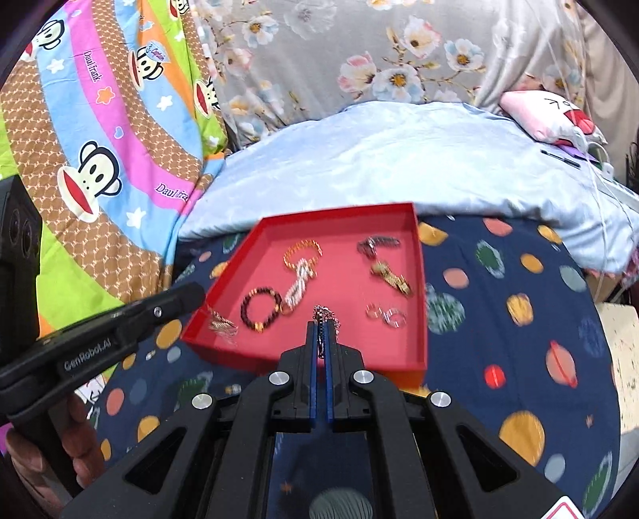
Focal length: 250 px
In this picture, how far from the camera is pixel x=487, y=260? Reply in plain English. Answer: Pixel x=487, y=260 is at a depth of 26.4 centimetres.
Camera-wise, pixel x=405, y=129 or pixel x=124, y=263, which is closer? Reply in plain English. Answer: Checking pixel x=405, y=129 against pixel x=124, y=263, the one with less depth is pixel x=124, y=263.
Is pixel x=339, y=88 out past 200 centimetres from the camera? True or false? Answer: False
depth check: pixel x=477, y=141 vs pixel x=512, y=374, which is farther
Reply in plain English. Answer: Between pixel x=477, y=141 and pixel x=512, y=374, the more distant from the lens is pixel x=477, y=141.
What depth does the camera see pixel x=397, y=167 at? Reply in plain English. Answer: By my estimate, pixel x=397, y=167 is 45.9 centimetres from the camera.
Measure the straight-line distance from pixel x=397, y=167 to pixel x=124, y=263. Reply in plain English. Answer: Measured in 3D, the distance from pixel x=397, y=167 to pixel x=124, y=263 is 62.0 centimetres.
